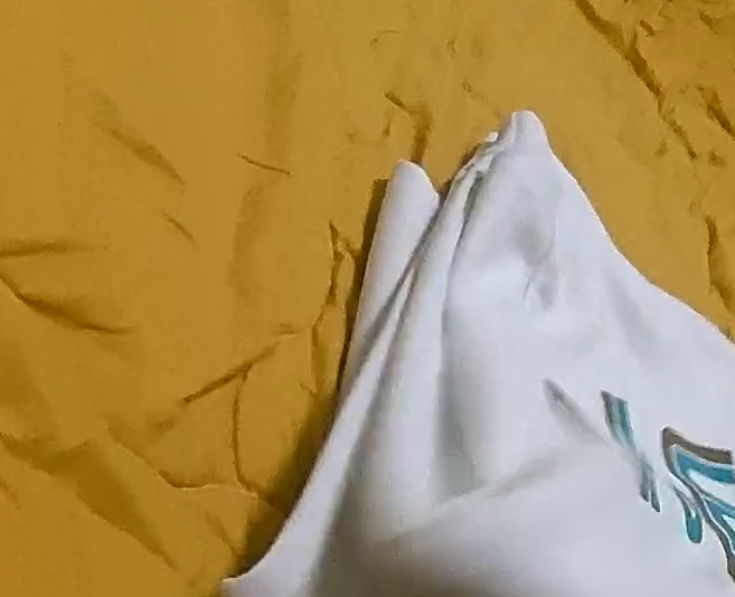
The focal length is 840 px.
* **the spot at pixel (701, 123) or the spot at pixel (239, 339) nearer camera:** The spot at pixel (239, 339)
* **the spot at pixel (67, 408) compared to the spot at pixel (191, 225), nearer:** The spot at pixel (67, 408)
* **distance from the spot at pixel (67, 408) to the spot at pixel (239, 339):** 0.067 m
